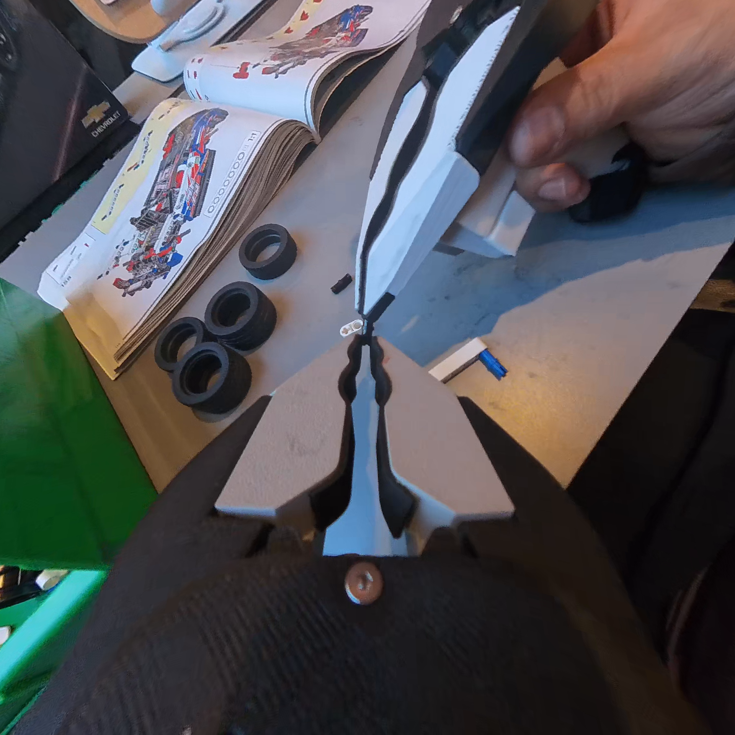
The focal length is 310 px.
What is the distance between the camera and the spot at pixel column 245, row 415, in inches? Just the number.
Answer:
3.5
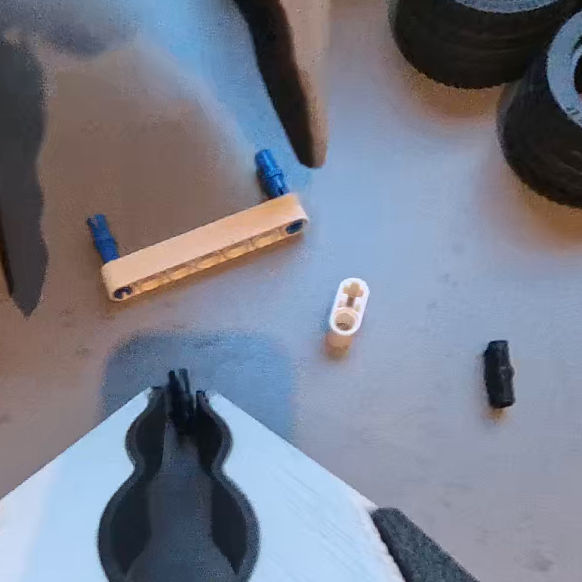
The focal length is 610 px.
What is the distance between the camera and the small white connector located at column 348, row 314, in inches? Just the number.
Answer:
6.2
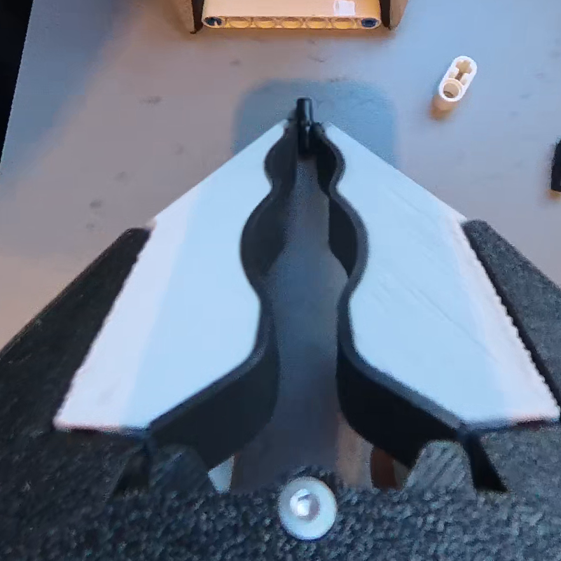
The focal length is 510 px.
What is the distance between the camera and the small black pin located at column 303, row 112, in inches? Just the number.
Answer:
5.7
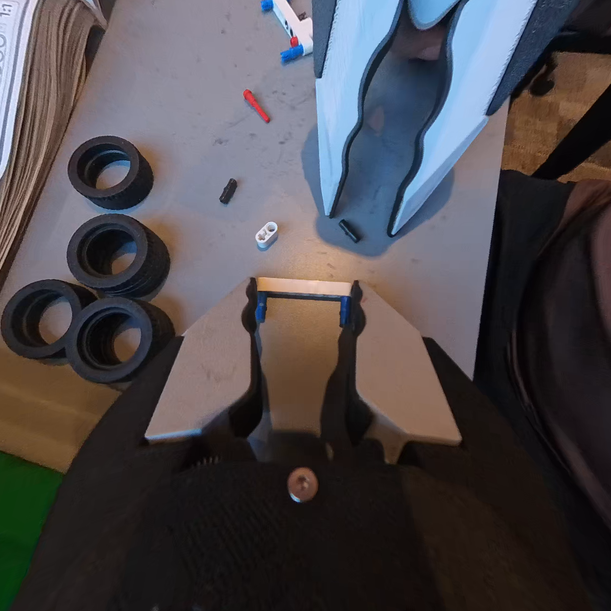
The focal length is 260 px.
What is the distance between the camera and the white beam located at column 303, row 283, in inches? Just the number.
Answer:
5.8
